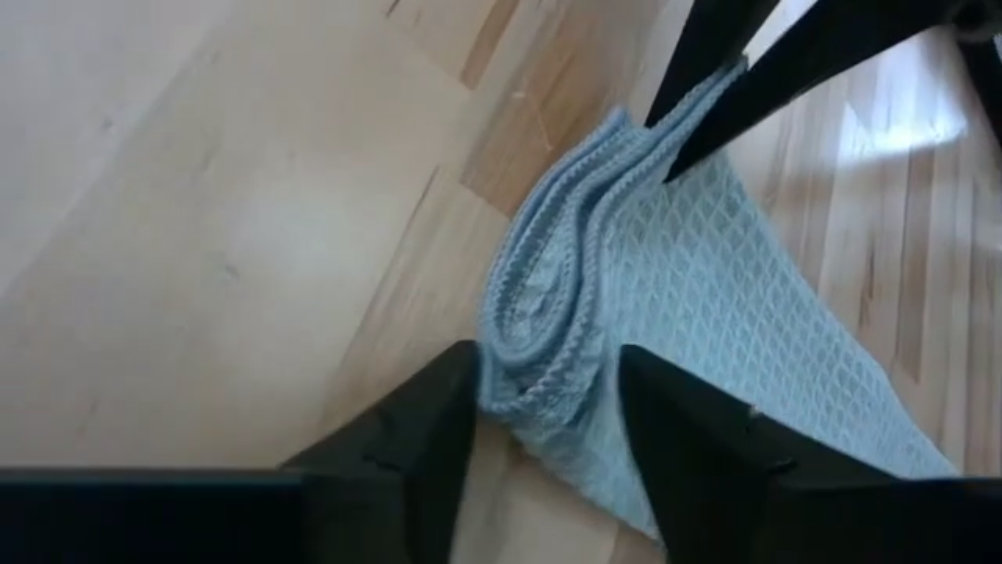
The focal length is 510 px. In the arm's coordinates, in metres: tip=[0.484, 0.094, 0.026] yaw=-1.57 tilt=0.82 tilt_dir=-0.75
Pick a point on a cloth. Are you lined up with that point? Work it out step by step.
Cloth: pixel (645, 263)
Where the gripper would land if lowered straight down: (551, 375)
Offset right in the picture ~ 0.030 m
Offset up in the picture ~ 0.029 m
Picture right, in the arm's axes = (cos(yaw), sin(yaw)) = (cos(-1.57), sin(-1.57)) = (0.001, -1.000)
Picture up, in the arm's axes = (-sin(yaw), cos(yaw)) = (1.000, 0.001)
Move = offset right * picture right + offset up * picture up = 0.030 * (0.001, -1.000) + 0.029 * (1.000, 0.001) = (0.029, -0.030) m
Goal = tip + move = (0.484, 0.094) + (0.029, -0.030) = (0.513, 0.064) m
Length of the move = sqrt(0.029**2 + (-0.030)**2) = 0.042 m
Lined up (within 0.02 m)? 0.042 >= 0.02, so no
